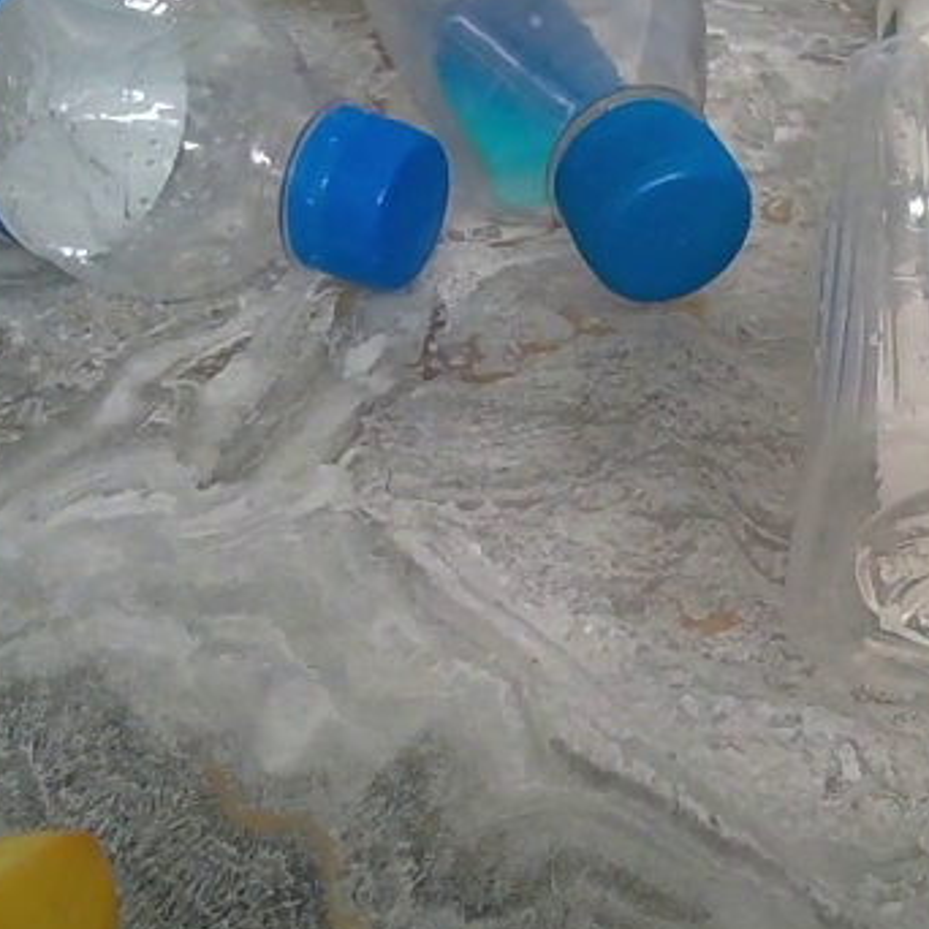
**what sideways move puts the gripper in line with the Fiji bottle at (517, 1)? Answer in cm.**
left 2.3

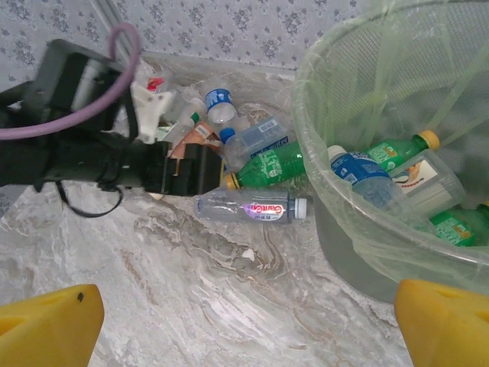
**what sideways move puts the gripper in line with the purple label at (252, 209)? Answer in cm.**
right 1.1

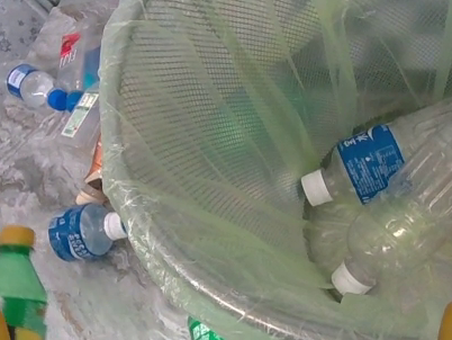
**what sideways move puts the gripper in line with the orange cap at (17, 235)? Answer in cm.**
left 17.0

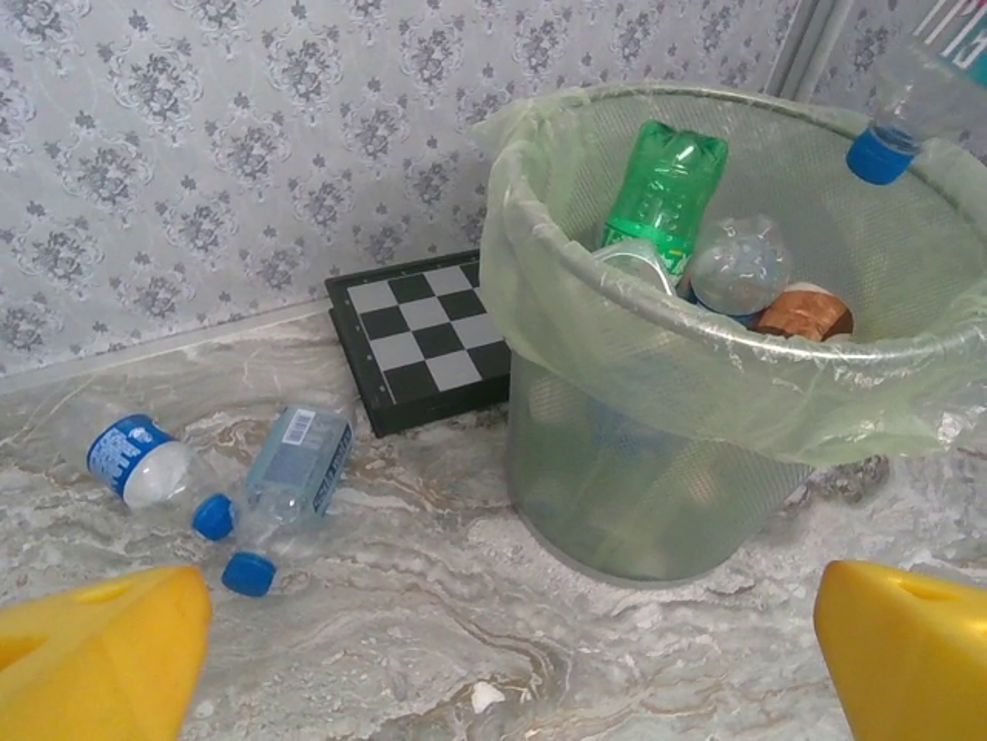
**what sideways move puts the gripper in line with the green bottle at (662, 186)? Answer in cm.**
right 9.2

